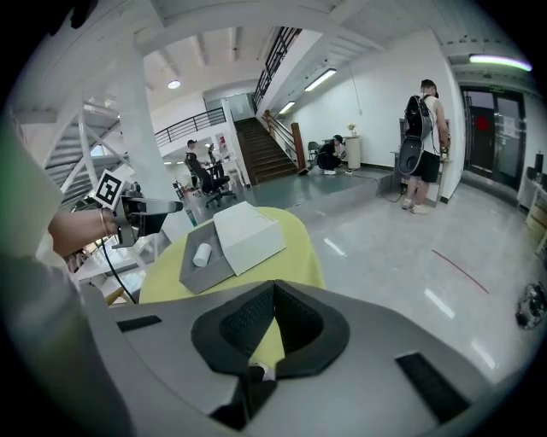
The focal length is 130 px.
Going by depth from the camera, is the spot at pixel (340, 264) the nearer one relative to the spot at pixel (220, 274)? No
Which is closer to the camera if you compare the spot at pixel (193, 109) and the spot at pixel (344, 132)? spot at pixel (344, 132)
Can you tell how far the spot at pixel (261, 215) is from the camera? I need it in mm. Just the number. 353
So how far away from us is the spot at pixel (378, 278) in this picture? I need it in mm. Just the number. 803
